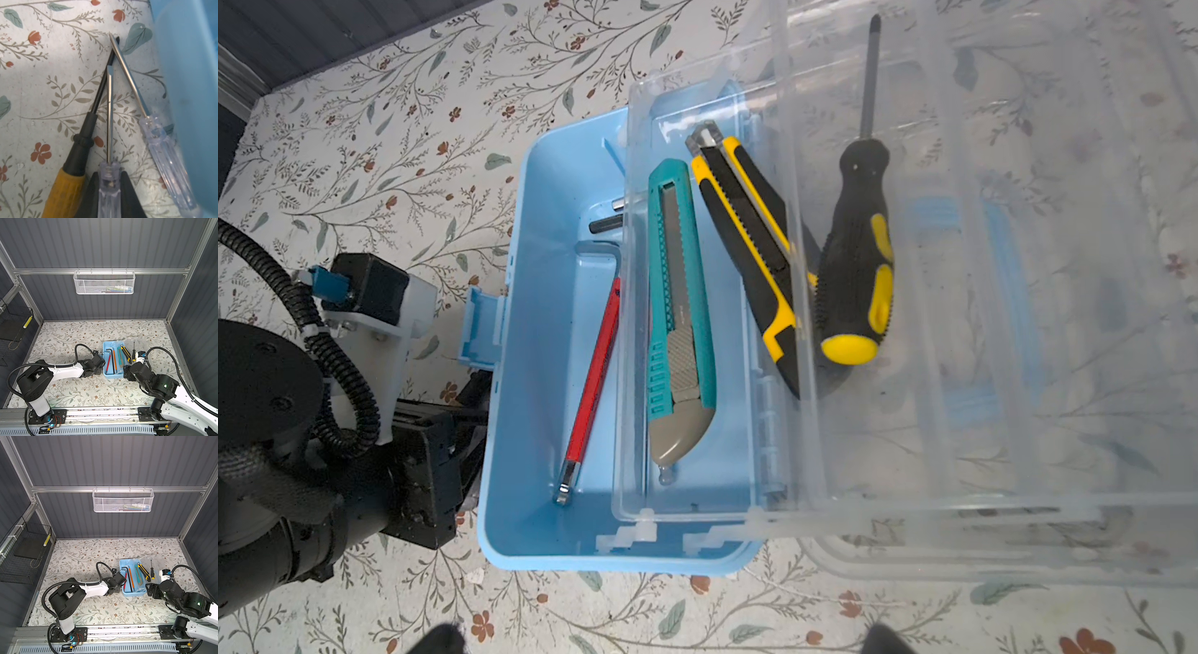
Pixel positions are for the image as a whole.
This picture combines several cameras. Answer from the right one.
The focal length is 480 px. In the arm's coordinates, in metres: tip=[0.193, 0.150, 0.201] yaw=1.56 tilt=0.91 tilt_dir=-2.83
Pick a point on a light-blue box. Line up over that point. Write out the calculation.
Light-blue box: at (533, 330)
Going straight down, the gripper lands at: (790, 606)
Error right in the image ≈ -0.150 m
Error up in the image ≈ 0.163 m
Image right, in the arm's axes = (cos(yaw), sin(yaw)) = (cos(1.56), sin(1.56)) = (0.011, 1.000)
Image up, in the arm's axes = (-sin(yaw), cos(yaw)) = (-1.000, 0.011)
Move = error right · image right + error up · image up = -0.150 · (0.011, 1.000) + 0.163 · (-1.000, 0.011) = (-0.165, -0.148) m
New position = tip + move = (0.193, 0.150) + (-0.165, -0.148) = (0.028, 0.002) m
Length of the move = √((-0.165)² + (-0.148)²) = 0.222 m
Already lined up (within 0.02 m)? 0.222 ≥ 0.02, so no
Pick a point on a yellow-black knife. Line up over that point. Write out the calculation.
Yellow-black knife: at (749, 240)
Going straight down, the gripper lands at: (790, 606)
Error right in the image ≈ 0.009 m (as if seen from straight overhead; perspective puts the point's pixel left of the landing spot)
Error up in the image ≈ 0.155 m
Image right, in the arm's axes = (cos(yaw), sin(yaw)) = (cos(1.56), sin(1.56)) = (0.011, 1.000)
Image up, in the arm's axes = (-sin(yaw), cos(yaw)) = (-1.000, 0.011)
Move = error right · image right + error up · image up = 0.009 · (0.011, 1.000) + 0.155 · (-1.000, 0.011) = (-0.155, 0.011) m
New position = tip + move = (0.193, 0.150) + (-0.155, 0.011) = (0.038, 0.161) m
Length of the move = √((-0.155)² + 0.011²) = 0.155 m
Already lined up (within 0.02 m)? 0.155 ≥ 0.02, so no
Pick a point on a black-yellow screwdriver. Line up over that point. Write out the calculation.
Black-yellow screwdriver: at (856, 253)
Going straight down, the gripper lands at: (790, 606)
Error right in the image ≈ 0.052 m
Error up in the image ≈ 0.111 m
Image right, in the arm's axes = (cos(yaw), sin(yaw)) = (cos(1.56), sin(1.56)) = (0.011, 1.000)
Image up, in the arm's axes = (-sin(yaw), cos(yaw)) = (-1.000, 0.011)
Move = error right · image right + error up · image up = 0.052 · (0.011, 1.000) + 0.111 · (-1.000, 0.011) = (-0.110, 0.053) m
New position = tip + move = (0.193, 0.150) + (-0.110, 0.053) = (0.083, 0.203) m
Length of the move = √((-0.110)² + 0.053²) = 0.122 m
Already lined up (within 0.02 m)? 0.122 ≥ 0.02, so no
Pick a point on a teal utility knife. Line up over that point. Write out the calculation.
Teal utility knife: at (677, 314)
Going straight down, the gripper lands at: (790, 606)
Error right in the image ≈ -0.030 m
Error up in the image ≈ 0.128 m
Image right, in the arm's axes = (cos(yaw), sin(yaw)) = (cos(1.56), sin(1.56)) = (0.011, 1.000)
Image up, in the arm's axes = (-sin(yaw), cos(yaw)) = (-1.000, 0.011)
Move = error right · image right + error up · image up = -0.030 · (0.011, 1.000) + 0.128 · (-1.000, 0.011) = (-0.128, -0.029) m
New position = tip + move = (0.193, 0.150) + (-0.128, -0.029) = (0.065, 0.121) m
Length of the move = √((-0.128)² + (-0.029)²) = 0.131 m
Already lined up (within 0.02 m)? 0.131 ≥ 0.02, so no
